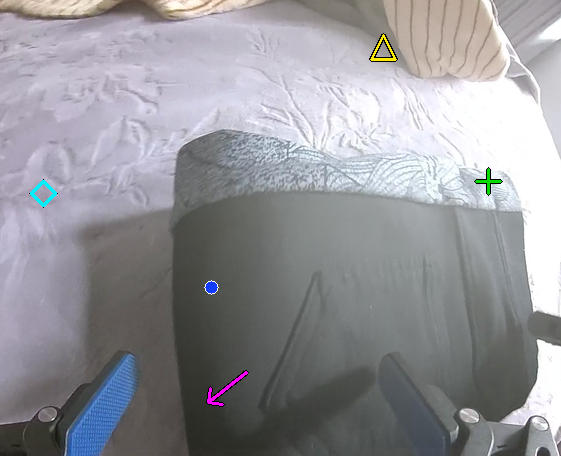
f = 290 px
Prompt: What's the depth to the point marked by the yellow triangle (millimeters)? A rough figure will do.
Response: 295 mm

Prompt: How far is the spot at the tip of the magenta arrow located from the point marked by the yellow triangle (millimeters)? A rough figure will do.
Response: 391 mm

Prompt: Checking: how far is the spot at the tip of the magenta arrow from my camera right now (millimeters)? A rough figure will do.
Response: 90 mm

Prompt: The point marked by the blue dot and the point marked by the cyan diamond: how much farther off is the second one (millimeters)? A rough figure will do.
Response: 33 mm

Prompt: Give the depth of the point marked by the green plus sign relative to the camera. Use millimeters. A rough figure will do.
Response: 179 mm

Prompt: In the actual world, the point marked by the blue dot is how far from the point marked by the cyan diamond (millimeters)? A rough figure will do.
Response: 132 mm

